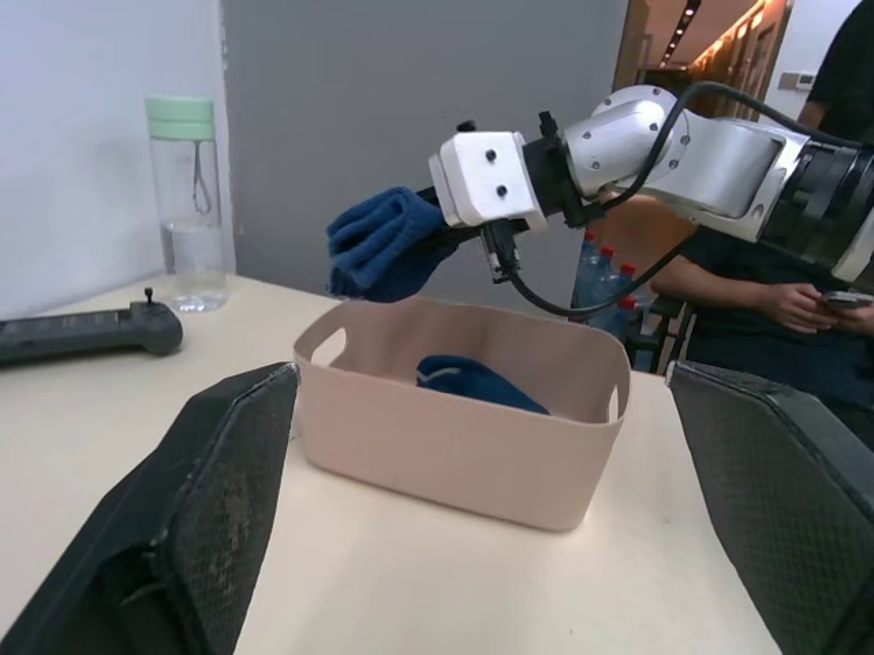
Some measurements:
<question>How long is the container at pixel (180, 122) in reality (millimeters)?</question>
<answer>245 millimetres</answer>
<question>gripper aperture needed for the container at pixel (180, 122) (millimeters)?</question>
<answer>68 millimetres</answer>
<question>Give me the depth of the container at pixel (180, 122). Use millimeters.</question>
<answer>589 millimetres</answer>
